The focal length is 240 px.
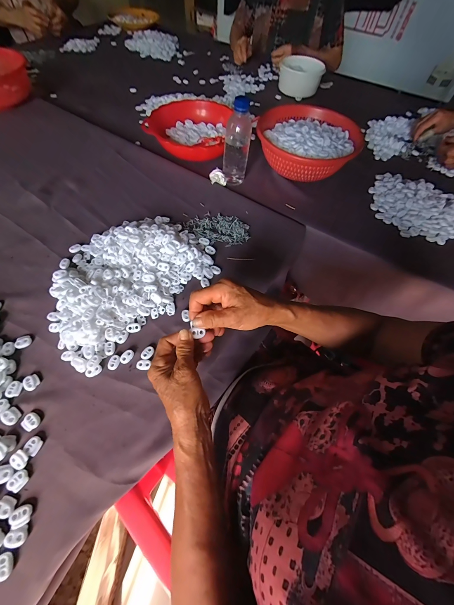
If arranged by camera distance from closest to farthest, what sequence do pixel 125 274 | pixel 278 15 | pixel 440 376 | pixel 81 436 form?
pixel 440 376 → pixel 81 436 → pixel 125 274 → pixel 278 15

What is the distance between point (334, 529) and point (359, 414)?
0.298 ft

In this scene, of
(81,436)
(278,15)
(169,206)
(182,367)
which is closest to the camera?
(182,367)

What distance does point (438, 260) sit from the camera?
54.5 cm

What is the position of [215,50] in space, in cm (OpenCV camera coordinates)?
(-5.1, -112.8, 109.4)

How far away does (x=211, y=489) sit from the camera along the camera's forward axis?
263 millimetres

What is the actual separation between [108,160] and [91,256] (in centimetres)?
32.5

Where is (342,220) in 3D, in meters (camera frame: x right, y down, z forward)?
(0.272, -0.194, 0.575)

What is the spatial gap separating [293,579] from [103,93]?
1.23m

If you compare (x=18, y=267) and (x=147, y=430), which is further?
(x=18, y=267)

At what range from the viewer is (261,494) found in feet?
0.78

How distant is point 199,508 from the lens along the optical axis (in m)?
0.25

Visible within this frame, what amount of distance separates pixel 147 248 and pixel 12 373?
28.5 centimetres

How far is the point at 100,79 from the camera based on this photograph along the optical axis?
887 millimetres

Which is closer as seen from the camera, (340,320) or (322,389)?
(322,389)

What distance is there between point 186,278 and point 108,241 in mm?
171

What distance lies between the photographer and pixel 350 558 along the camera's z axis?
6.44 inches

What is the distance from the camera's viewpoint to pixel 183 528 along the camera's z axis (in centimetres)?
24.2

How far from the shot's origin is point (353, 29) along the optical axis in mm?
1769

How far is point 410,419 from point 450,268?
20.09 inches

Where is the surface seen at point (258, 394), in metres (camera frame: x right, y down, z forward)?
(0.046, 0.134, 0.358)

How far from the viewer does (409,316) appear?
1.894 ft
